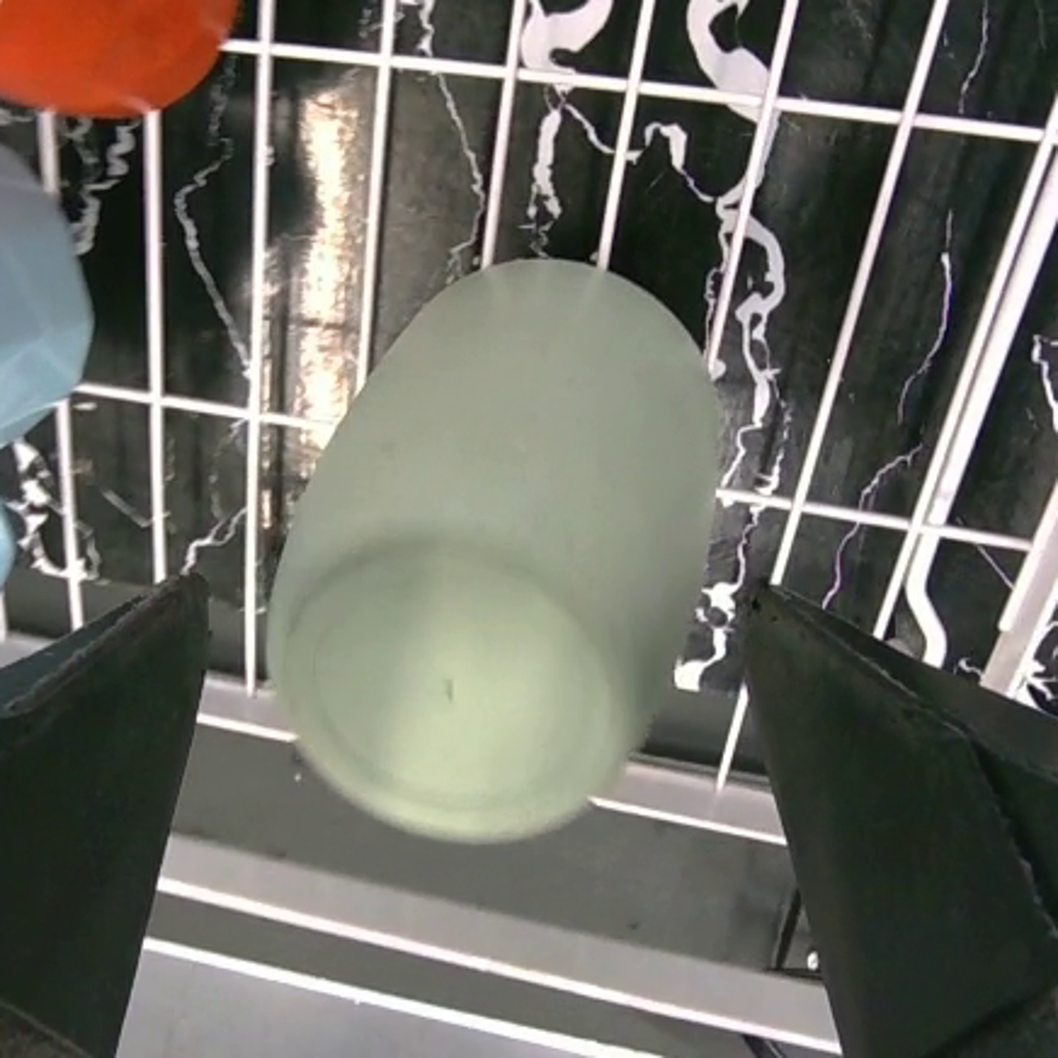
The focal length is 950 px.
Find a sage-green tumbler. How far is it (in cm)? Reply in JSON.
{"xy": [488, 578], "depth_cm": 11.8}
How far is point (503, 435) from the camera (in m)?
0.137
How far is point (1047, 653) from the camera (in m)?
0.267
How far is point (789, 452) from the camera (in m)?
0.259
